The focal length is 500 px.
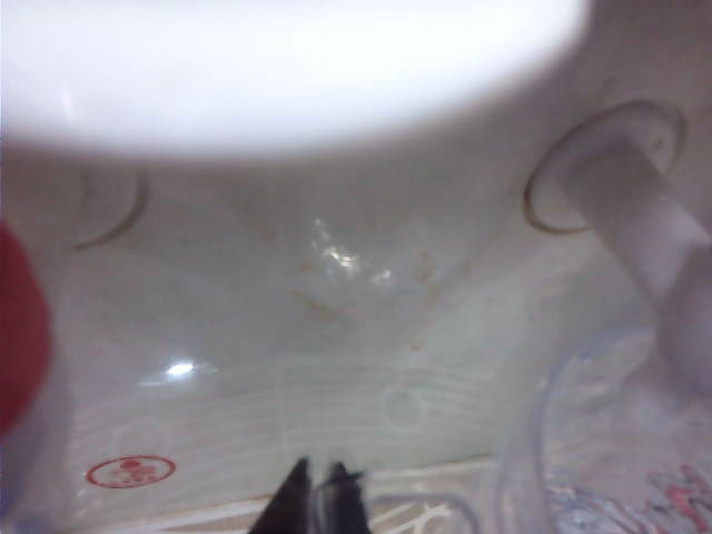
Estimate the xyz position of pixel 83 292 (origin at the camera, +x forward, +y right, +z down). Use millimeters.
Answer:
(93, -52, 4)

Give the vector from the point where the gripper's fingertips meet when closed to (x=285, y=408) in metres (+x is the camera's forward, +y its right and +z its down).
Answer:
(0.052, -0.014, 0.003)

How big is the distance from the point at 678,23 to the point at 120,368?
126 millimetres

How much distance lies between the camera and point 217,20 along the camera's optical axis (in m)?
0.07

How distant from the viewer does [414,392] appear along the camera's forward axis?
160mm

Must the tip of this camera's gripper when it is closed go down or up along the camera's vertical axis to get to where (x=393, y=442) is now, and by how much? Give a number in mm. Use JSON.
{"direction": "down", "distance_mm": 27}

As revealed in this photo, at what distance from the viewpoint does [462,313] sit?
0.13 metres

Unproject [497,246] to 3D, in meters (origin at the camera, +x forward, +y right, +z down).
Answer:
(0.114, 0.030, -0.005)

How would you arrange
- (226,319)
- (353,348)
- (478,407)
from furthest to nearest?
1. (478,407)
2. (353,348)
3. (226,319)

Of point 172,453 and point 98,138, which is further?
point 172,453

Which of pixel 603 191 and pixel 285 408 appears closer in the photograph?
pixel 603 191

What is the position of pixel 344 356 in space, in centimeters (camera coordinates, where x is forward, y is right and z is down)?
(13.3, -0.6, 2.3)

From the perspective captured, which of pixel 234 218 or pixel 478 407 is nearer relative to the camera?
pixel 234 218

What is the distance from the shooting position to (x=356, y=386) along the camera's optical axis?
5.80 inches

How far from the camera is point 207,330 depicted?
0.11 metres

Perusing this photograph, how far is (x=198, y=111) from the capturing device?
0.07m

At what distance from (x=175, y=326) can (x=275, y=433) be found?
0.07 metres

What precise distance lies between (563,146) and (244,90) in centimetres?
5.9

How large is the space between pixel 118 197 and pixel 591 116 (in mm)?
82

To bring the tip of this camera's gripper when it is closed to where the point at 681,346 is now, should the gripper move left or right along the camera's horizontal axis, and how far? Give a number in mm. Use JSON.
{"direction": "right", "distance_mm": 59}

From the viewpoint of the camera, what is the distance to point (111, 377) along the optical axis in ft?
0.38

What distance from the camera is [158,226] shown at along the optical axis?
0.09m

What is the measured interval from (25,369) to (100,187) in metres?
0.05

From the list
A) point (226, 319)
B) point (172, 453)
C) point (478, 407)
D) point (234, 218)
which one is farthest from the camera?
point (478, 407)

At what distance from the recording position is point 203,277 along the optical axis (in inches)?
3.87

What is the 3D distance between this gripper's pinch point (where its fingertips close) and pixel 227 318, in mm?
37

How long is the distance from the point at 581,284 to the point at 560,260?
0.051ft
